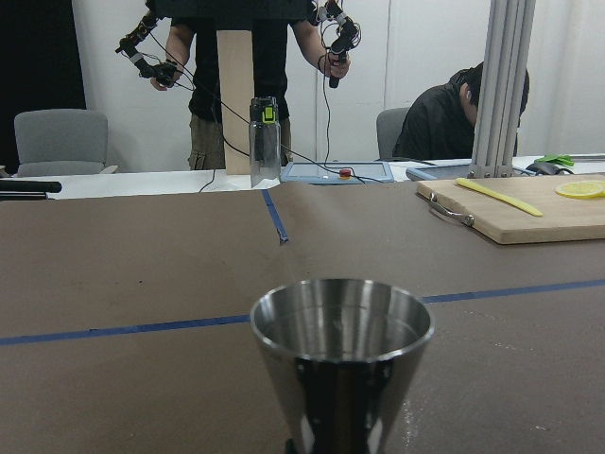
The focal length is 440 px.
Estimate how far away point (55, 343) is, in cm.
31.2
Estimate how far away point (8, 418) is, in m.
0.244
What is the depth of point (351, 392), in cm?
17.2
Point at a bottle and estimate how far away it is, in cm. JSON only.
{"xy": [266, 134], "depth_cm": 93.6}
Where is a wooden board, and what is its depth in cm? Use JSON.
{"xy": [570, 219], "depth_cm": 50.9}
